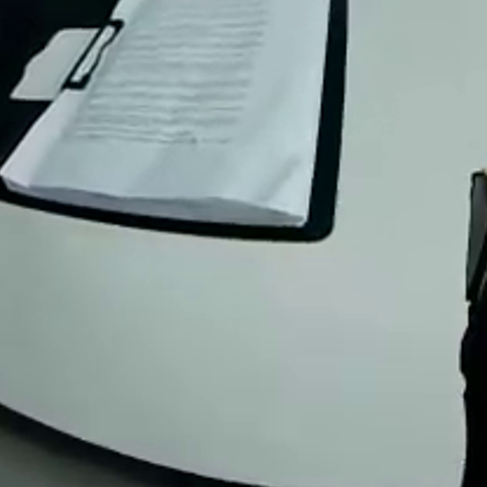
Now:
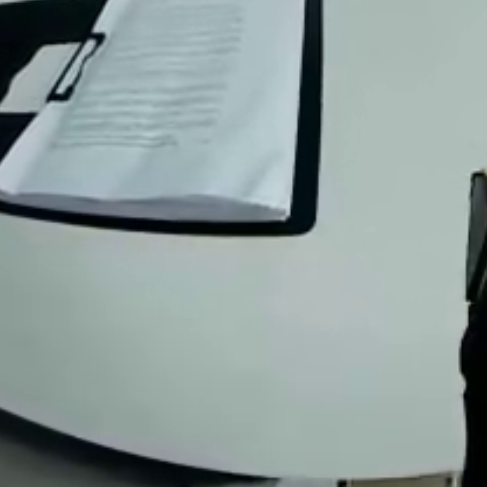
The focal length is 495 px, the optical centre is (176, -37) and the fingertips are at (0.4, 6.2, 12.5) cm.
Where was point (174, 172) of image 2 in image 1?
[192, 171]
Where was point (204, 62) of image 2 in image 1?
[227, 55]
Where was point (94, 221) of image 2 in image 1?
[108, 217]
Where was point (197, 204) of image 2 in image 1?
[214, 206]
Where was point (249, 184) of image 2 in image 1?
[267, 188]
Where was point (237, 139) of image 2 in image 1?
[257, 139]
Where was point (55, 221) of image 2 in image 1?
[68, 215]
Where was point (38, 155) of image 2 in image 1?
[52, 146]
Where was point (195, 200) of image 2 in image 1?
[212, 202]
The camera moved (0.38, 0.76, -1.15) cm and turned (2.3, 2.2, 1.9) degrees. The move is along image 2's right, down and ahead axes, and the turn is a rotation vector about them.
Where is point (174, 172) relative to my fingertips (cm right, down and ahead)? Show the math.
Same point in image 1: (192, 171)
Lens distortion: significant, but it mostly cancels in the depth
Corrected for the turn = (192, 171) rotated by (-2.3, -2.2, -1.9) degrees = (180, 194)
Parallax in y = 194 - 172 = 22 px
Pixels from centre = 194 - (-37) = 231 px
Depth = (focal length · move down - pixels from centre · move ahead) / parallax = (495 · 0.76 - 231 · (-1.15)) / 22 = (376.2 - (-265.65)) / 22 = 641.85 / 22 = 29.2 cm
Right of the camera ≈ -0.2 cm
Down from the camera ≈ 13.1 cm
From the fingertips = (right, down, depth) - fingertips = (-0.2, 13.1, 29.2) - (0.4, 6.2, 12.5) = (-0.6, 6.9, 16.7) cm
Would closing now pinch that exact spot? no
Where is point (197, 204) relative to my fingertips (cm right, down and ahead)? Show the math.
Same point in image 1: (214, 206)
Lens distortion: significant, but it mostly cancels in the depth
Corrected for the turn = (214, 206) rotated by (-2.3, -2.2, -1.9) degrees = (204, 229)
Parallax in y = 229 - 204 = 25 px
Pixels from centre = 229 - (-37) = 266 px
Depth = (focal length · move down - pixels from centre · move ahead) / parallax = (495 · 0.76 - 266 · (-1.15)) / 25 = (376.2 - (-305.9)) / 25 = 682.1 / 25 = 27.3 cm
Right of the camera ≈ 1.3 cm
Down from the camera ≈ 14.5 cm
From the fingertips = (right, down, depth) - fingertips = (1.3, 14.5, 27.3) - (0.4, 6.2, 12.5) = (0.9, 8.3, 14.8) cm
Would closing now pinch that exact spot? no
